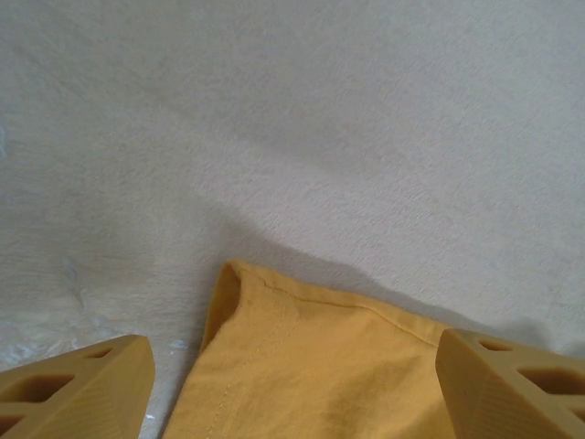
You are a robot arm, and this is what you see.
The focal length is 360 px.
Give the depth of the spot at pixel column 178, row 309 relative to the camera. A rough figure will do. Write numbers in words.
Twelve centimetres.
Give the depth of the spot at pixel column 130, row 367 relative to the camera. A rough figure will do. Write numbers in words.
Eight centimetres.
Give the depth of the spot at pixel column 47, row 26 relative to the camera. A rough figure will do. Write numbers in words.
Ten centimetres.
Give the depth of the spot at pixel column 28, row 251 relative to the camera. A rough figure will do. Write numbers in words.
Ten centimetres.
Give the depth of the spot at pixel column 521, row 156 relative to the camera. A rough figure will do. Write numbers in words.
Seventeen centimetres.
